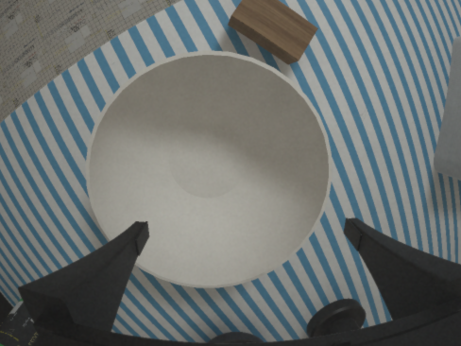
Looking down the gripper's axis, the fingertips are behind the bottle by 2.4 cm.
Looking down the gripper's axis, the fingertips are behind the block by 11.8 cm.
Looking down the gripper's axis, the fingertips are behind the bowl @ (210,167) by 13.6 cm.
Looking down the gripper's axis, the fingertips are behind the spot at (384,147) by 16.1 cm.
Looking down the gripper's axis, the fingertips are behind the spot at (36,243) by 11.5 cm.
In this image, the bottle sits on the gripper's left.
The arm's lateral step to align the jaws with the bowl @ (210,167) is 2.8 cm left.
